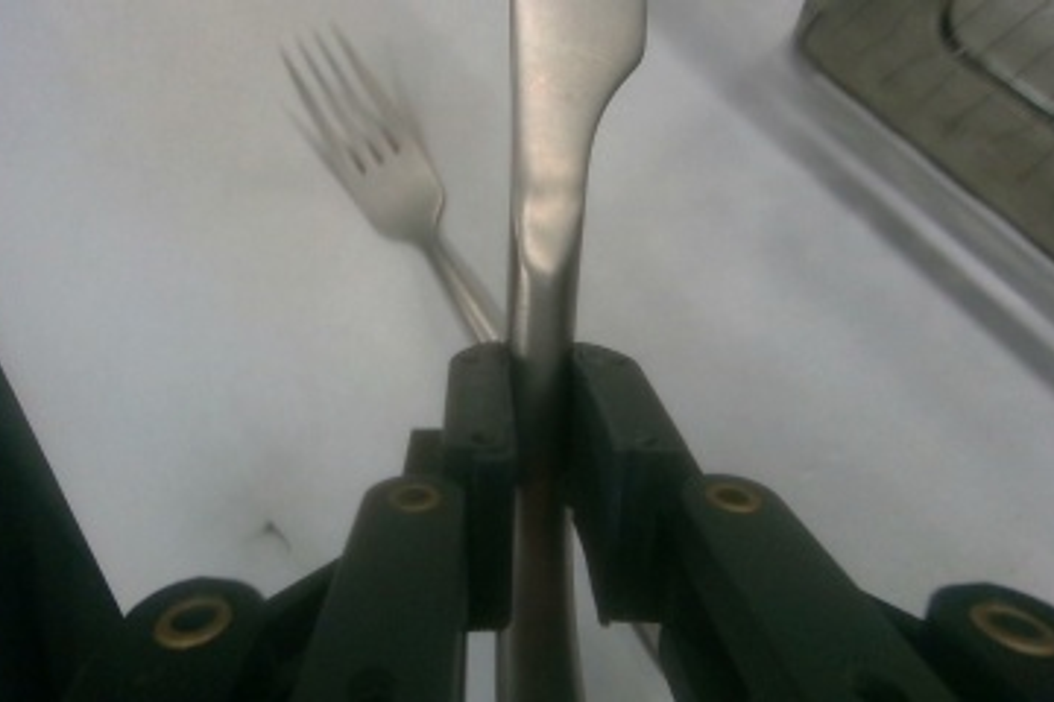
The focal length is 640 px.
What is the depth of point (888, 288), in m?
0.16
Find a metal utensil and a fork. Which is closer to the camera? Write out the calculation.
Metal utensil: at (581, 36), depth ≈ 8.3 cm
Fork: at (364, 138), depth ≈ 19.6 cm
Compare the depths: 8.3 < 19.6
Closer to the camera: metal utensil
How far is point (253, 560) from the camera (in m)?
0.17
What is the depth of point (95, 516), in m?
0.18
